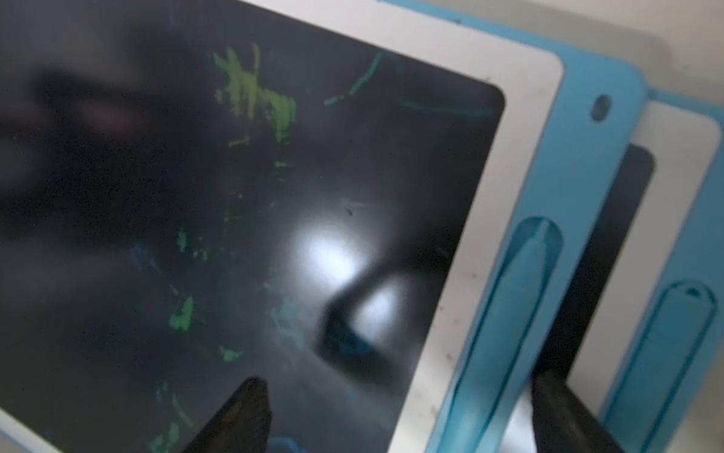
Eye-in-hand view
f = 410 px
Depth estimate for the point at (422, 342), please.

0.103 metres

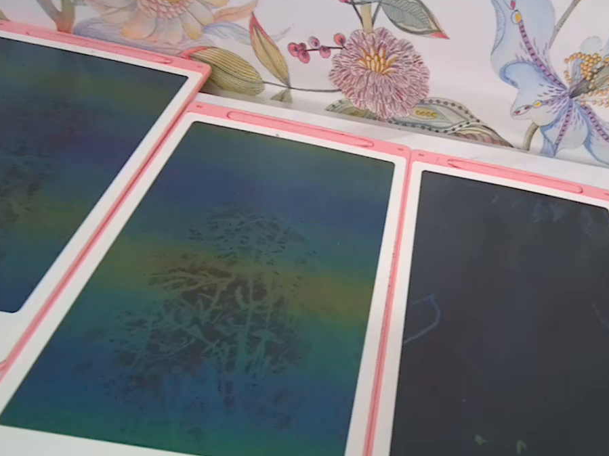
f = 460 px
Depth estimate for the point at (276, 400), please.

0.259 metres

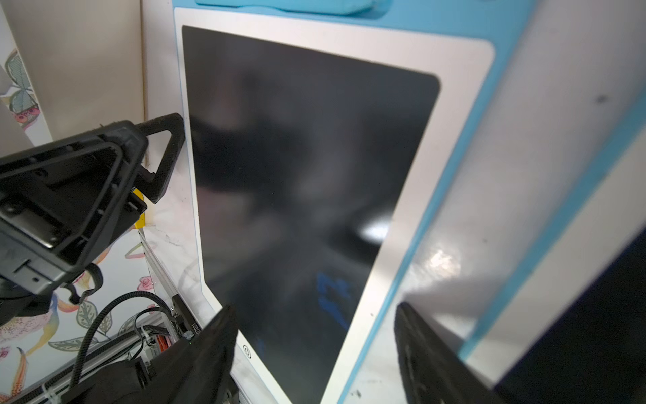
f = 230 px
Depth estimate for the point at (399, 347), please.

0.091 metres

